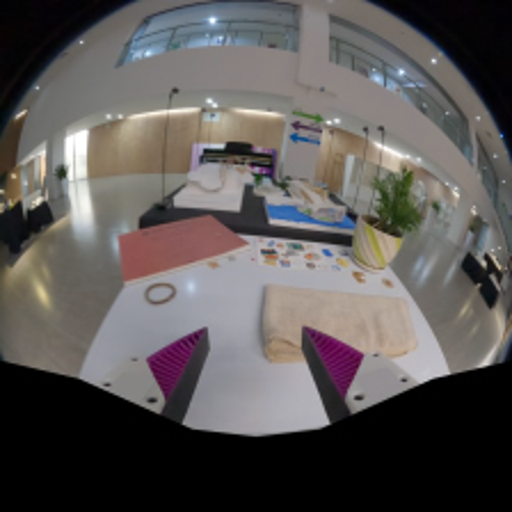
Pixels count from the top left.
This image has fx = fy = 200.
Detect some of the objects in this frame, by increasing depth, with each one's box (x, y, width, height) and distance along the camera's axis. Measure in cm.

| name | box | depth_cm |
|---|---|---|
| beige folded towel | [263, 286, 155, 77] | 36.8 |
| potted green plant | [352, 167, 69, 105] | 51.5 |
| red book | [119, 215, 130, 68] | 55.0 |
| sticker sheet | [256, 238, 96, 34] | 61.0 |
| black microphone stand | [155, 87, 23, 123] | 88.7 |
| blue folder | [267, 203, 87, 26] | 90.5 |
| white cloth | [174, 169, 71, 44] | 95.2 |

